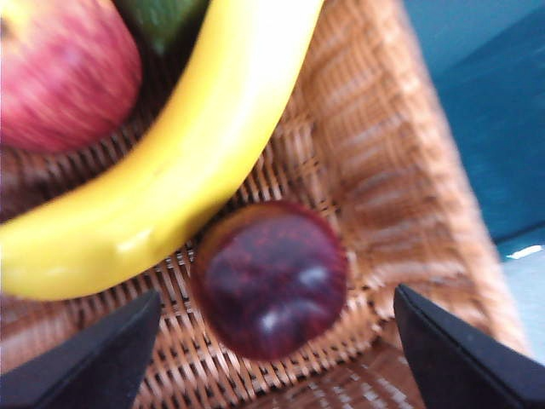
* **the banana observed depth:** 14.5 centimeters
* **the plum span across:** 5.7 centimeters
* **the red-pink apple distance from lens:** 12.5 centimeters
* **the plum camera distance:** 12.6 centimeters
